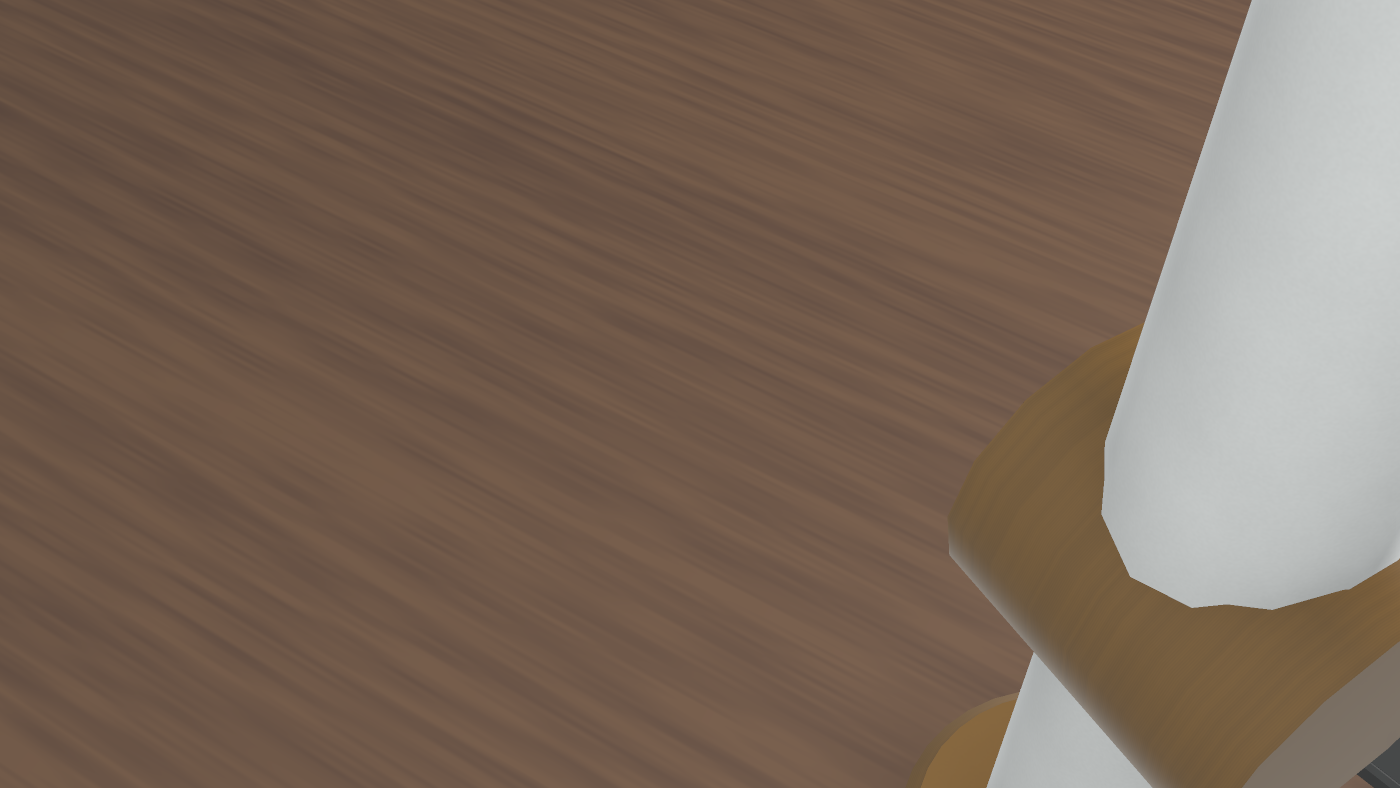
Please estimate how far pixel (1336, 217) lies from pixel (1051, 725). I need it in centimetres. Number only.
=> 16.6
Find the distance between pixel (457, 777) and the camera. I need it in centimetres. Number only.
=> 47.5
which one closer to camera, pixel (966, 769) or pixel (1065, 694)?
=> pixel (1065, 694)
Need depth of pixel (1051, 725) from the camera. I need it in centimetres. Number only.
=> 36.3
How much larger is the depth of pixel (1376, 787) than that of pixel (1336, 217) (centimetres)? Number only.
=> 24.9
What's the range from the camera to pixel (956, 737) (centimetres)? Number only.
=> 45.0
